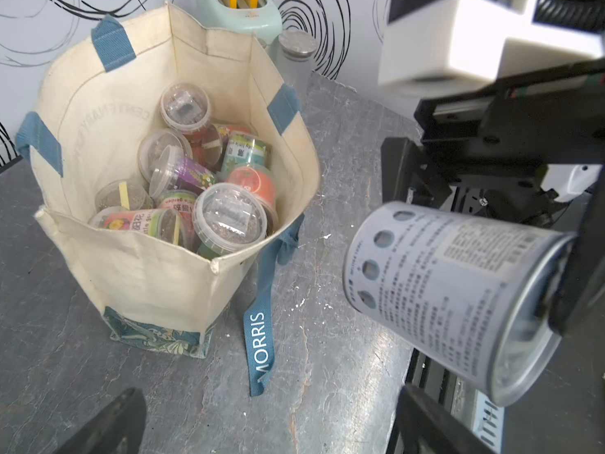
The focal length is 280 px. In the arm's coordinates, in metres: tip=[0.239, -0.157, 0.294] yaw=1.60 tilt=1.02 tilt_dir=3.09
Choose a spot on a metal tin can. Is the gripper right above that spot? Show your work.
Metal tin can: pixel (450, 301)
Where the gripper would land: (240, 416)
Error right in the image ≈ 0.075 m
Error up in the image ≈ 0.035 m
Image right, in the arm's axes = (cos(yaw), sin(yaw)) = (cos(1.60), sin(1.60)) = (-0.029, 1.000)
Image up, in the arm's axes = (-sin(yaw), cos(yaw)) = (-1.000, -0.029)
Move = error right × image right + error up × image up = 0.075 × (-0.029, 1.000) + 0.035 × (-1.000, -0.029) = (-0.037, 0.074) m
Target = tip + move = (0.239, -0.157) + (-0.037, 0.074) = (0.202, -0.083) m
Distance to move = √((-0.037)² + 0.074²) = 0.083 m
Lined up (within 0.02 m)? 0.083 ≥ 0.02, so no
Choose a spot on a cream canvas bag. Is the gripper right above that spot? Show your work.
Cream canvas bag: pixel (135, 272)
Where the gripper would land: (240, 416)
Error right in the image ≈ -0.095 m
Error up in the image ≈ 0.091 m
Image right, in the arm's axes = (cos(yaw), sin(yaw)) = (cos(1.60), sin(1.60)) = (-0.029, 1.000)
Image up, in the arm's axes = (-sin(yaw), cos(yaw)) = (-1.000, -0.029)
Move = error right × image right + error up × image up = -0.095 × (-0.029, 1.000) + 0.091 × (-1.000, -0.029) = (-0.088, -0.098) m
Target = tip + move = (0.239, -0.157) + (-0.088, -0.098) = (0.151, -0.255) m
Distance to move = √((-0.088)² + (-0.098)²) = 0.132 m
Lined up (within 0.02 m)? 0.132 ≥ 0.02, so no
